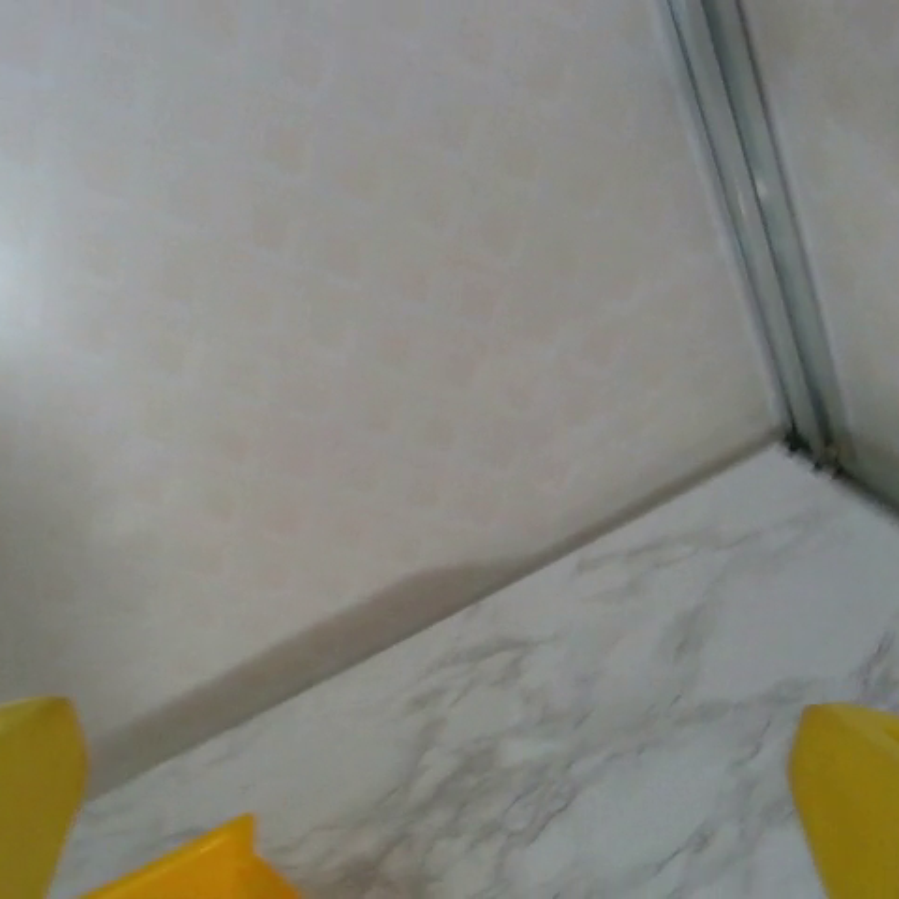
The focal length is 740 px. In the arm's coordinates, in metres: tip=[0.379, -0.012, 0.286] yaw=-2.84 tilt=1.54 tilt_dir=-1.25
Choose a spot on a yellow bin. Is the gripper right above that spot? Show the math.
Yellow bin: at (191, 871)
Going straight down, the gripper lands: below the picture
Offset right in the picture ~ -0.231 m
Offset up in the picture ~ 0.163 m
Picture right, in the arm's axes = (cos(yaw), sin(yaw)) = (cos(-2.84), sin(-2.84)) = (-0.955, -0.297)
Picture up, in the arm's axes = (-sin(yaw), cos(yaw)) = (0.297, -0.955)
Move = offset right * picture right + offset up * picture up = -0.231 * (-0.955, -0.297) + 0.163 * (0.297, -0.955) = (0.269, -0.087) m
Target = tip + move = (0.379, -0.012) + (0.269, -0.087) = (0.648, -0.099) m
Length of the move = sqrt(0.269**2 + (-0.087)**2) = 0.283 m
Lined up (within 0.02 m)? 0.283 >= 0.02, so no
